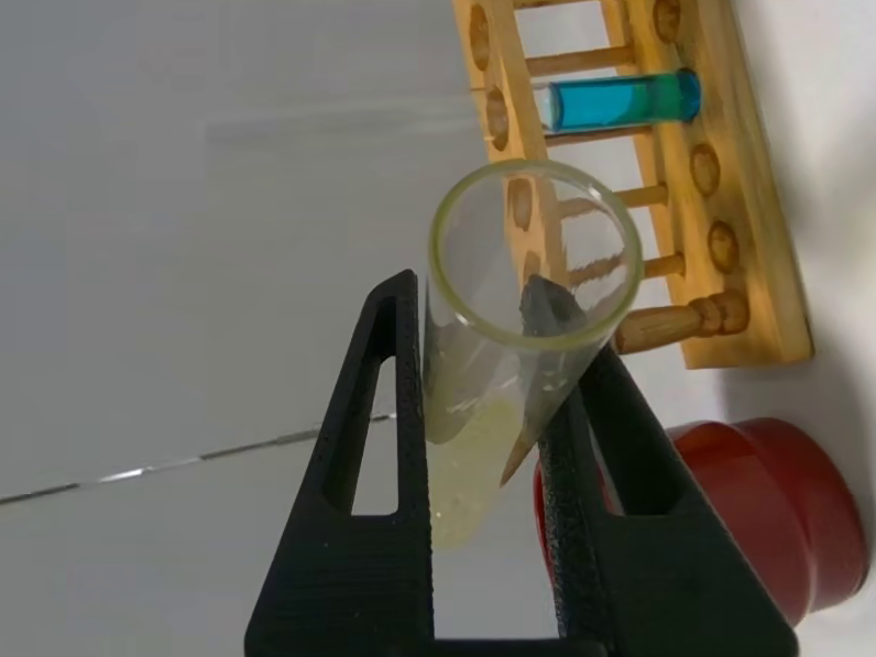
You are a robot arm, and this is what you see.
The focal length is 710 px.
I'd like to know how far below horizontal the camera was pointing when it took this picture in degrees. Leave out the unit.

11

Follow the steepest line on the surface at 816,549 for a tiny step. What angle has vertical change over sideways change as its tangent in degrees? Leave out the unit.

89

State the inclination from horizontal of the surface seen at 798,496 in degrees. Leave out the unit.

89

